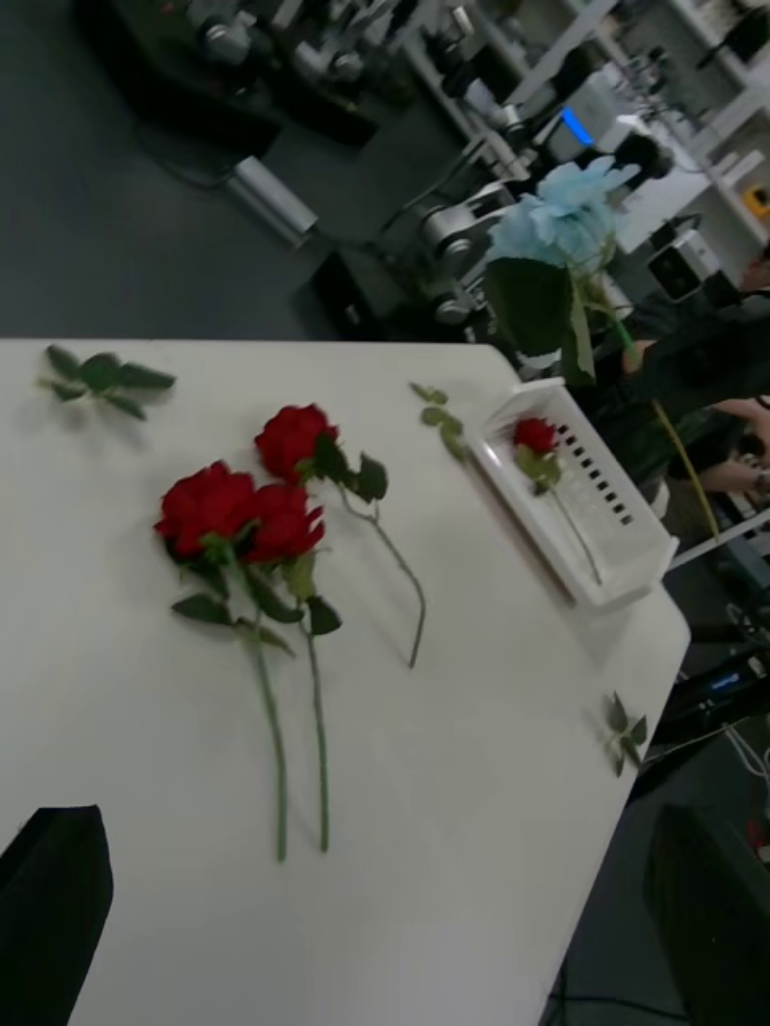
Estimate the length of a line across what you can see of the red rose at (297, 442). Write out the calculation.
True size ≈ 5.4 cm
Endpoints: (271, 420), (312, 456)
Size in pixels = √((312 − 271)² + (456 − 420)²) = 55 px
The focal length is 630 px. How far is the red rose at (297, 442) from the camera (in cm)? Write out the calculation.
Distance = focal length × true size / size in pixels = 630 × 5.4 / 55 = 61.9 cm
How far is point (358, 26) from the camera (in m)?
3.501
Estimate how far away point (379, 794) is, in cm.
53.9
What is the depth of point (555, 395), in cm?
113.0
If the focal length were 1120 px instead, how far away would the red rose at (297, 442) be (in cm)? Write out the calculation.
Distance = focal length × true size / size in pixels = 1120 × 5.4 / 55 = 110.0 cm
